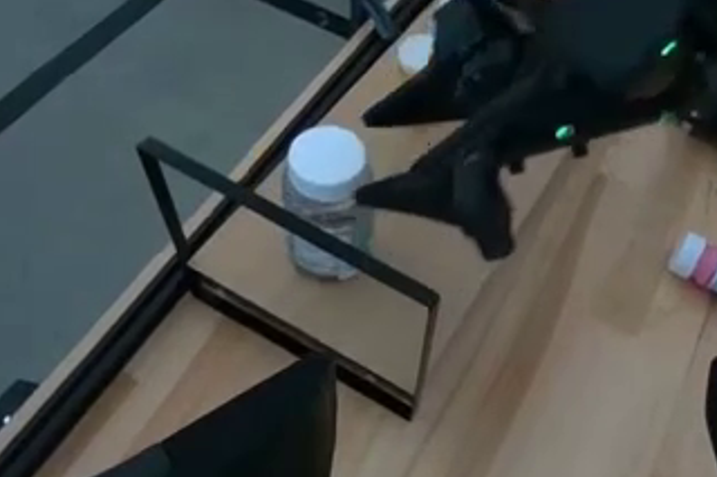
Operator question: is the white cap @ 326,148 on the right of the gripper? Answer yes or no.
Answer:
no
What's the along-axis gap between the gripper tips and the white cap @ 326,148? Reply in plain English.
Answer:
That'd be 36.7 cm.
